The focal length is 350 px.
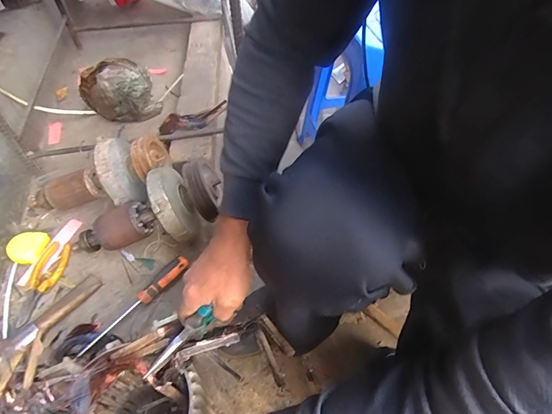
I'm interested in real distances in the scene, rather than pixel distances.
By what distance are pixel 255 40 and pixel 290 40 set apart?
45 millimetres

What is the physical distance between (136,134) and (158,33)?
49.6 centimetres

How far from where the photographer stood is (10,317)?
2.127ft

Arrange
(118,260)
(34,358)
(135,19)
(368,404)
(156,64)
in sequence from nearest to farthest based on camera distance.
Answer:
(368,404) < (34,358) < (118,260) < (156,64) < (135,19)

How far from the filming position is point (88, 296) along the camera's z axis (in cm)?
65.5

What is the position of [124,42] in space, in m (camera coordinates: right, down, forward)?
(-0.538, -0.582, 1.257)

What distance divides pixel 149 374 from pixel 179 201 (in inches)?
12.04

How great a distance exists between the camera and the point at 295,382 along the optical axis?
588mm

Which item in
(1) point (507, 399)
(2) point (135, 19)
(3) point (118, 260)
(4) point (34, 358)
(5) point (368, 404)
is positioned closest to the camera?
(1) point (507, 399)

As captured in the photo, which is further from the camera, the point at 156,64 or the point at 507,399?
the point at 156,64

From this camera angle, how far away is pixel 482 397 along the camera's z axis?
0.747 ft

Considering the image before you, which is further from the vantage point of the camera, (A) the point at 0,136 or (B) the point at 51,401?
(A) the point at 0,136

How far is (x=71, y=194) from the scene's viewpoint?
749mm

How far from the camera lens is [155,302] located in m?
0.652

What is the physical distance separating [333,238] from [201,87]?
0.876 meters

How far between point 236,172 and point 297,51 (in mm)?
142

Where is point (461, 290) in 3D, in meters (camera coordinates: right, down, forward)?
(0.206, 0.093, 0.392)

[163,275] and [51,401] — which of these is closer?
[51,401]

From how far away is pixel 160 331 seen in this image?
442mm

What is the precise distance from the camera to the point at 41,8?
111.7cm

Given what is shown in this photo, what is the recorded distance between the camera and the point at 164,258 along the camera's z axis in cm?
71.5

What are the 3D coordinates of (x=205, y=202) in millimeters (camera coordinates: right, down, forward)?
(-135, -9, 674)

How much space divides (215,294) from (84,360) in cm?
33.3
